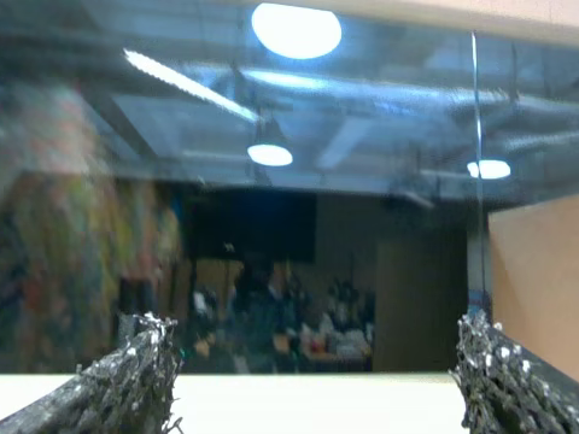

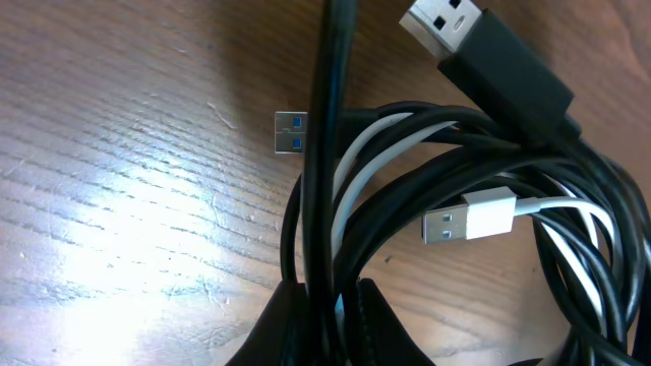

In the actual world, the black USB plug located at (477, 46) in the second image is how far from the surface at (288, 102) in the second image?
71 millimetres
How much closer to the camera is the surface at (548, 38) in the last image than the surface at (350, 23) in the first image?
911 millimetres
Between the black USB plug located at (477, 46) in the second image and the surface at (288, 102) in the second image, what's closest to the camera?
the black USB plug located at (477, 46) in the second image
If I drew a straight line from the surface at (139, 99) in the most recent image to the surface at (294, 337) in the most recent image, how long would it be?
102 millimetres
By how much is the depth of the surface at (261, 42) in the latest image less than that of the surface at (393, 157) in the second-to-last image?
1049 millimetres
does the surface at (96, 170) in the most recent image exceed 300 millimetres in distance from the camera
no
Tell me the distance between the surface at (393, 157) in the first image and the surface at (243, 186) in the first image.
459 millimetres
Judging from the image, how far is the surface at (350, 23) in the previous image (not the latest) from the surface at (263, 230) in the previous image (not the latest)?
622 millimetres
